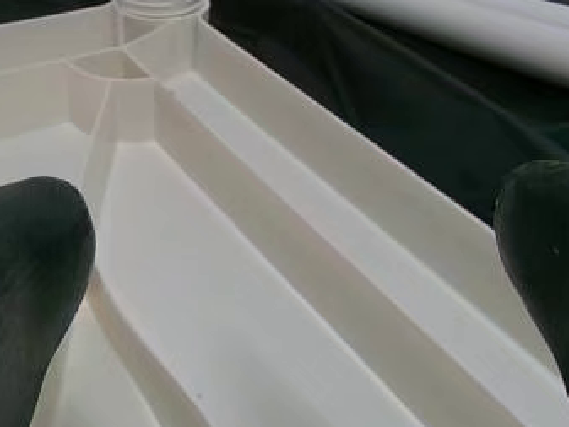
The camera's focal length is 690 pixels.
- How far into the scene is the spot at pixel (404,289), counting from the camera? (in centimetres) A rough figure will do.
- 23cm
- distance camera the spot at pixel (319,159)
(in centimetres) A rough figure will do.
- 29cm
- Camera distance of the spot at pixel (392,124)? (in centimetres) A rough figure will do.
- 34cm
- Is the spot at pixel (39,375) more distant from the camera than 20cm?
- no
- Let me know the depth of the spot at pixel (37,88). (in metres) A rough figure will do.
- 0.31m
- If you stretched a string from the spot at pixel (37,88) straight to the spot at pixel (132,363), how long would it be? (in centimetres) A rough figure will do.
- 16cm
